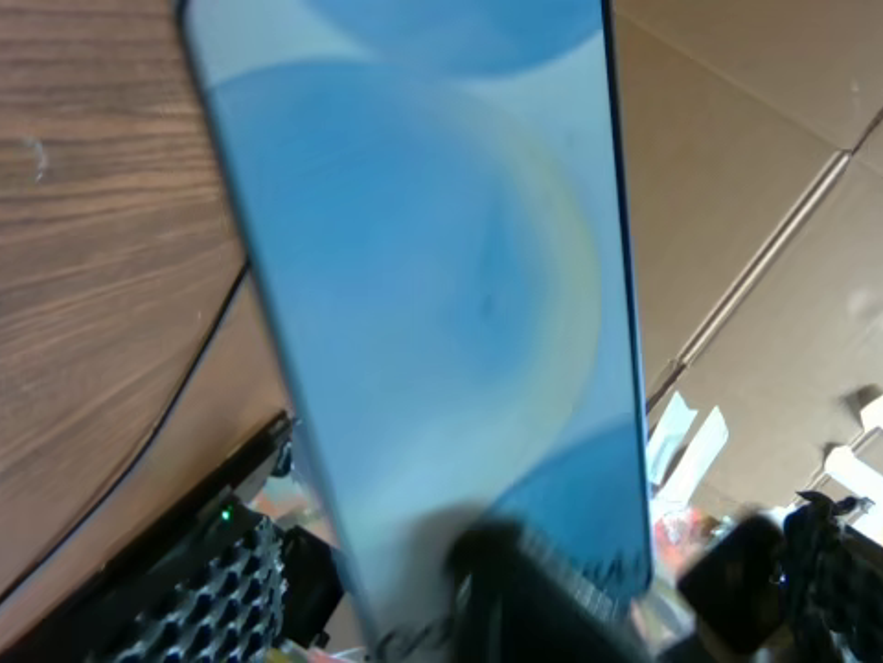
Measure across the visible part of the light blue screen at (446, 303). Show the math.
Real span: about 7.8 cm
Endpoints: (271, 324), (631, 283)
Span in pixels = sqrt((631 - 271)^2 + (324 - 283)^2) = 362 px
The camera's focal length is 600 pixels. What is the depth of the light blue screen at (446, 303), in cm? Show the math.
Distance from the camera = focal length * real span / span in pixels = 600 * 7.8 / 362 = 12.9 cm
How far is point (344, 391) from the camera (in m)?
0.12
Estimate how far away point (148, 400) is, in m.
0.37
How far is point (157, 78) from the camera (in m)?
0.23
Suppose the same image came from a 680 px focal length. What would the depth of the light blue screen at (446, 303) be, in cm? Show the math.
Distance from the camera = focal length * real span / span in pixels = 680 * 7.8 / 362 = 14.7 cm
